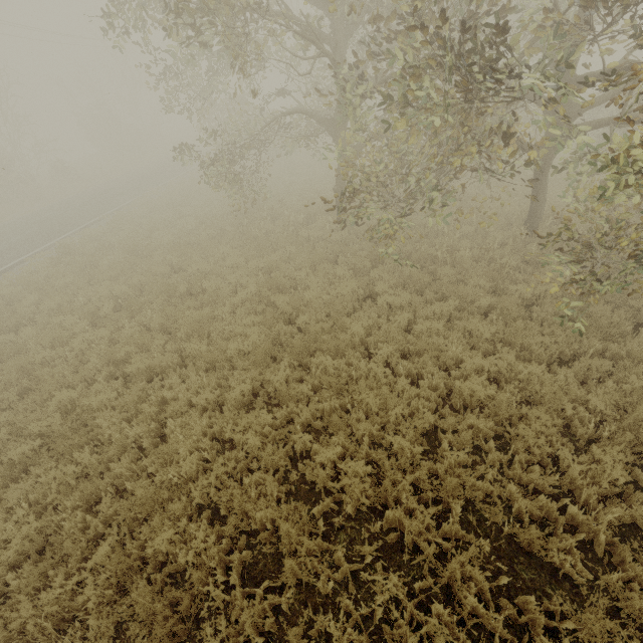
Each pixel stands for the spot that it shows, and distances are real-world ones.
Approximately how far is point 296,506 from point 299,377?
2.71 m

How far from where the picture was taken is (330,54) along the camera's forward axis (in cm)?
890

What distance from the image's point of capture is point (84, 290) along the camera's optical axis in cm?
1091

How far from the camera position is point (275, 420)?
5977 millimetres

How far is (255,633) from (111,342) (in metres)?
7.74

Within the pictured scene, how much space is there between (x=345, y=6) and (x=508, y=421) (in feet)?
39.0

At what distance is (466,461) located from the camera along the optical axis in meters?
5.01

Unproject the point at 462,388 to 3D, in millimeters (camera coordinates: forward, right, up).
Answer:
(5762, 2530, -1197)

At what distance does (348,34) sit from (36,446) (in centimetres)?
1354

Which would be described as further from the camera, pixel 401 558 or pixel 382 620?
pixel 401 558

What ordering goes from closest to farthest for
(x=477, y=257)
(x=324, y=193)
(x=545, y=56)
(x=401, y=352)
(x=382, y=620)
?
1. (x=382, y=620)
2. (x=545, y=56)
3. (x=401, y=352)
4. (x=477, y=257)
5. (x=324, y=193)

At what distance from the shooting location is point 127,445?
611 cm

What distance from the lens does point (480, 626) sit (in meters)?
3.73

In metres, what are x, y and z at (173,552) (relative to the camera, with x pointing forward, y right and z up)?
(4.54, -2.09, -3.26)

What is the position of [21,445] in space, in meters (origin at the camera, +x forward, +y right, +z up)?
(5.95, -5.55, -2.30)

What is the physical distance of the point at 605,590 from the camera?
3.84 m

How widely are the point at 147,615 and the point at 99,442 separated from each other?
353cm

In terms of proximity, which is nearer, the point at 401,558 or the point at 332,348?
the point at 401,558

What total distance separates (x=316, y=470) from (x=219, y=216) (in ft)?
46.5

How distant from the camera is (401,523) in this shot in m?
4.52

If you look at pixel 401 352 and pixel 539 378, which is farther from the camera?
pixel 401 352

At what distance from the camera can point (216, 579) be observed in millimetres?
4090

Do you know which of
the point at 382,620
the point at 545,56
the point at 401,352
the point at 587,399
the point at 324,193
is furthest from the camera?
the point at 324,193
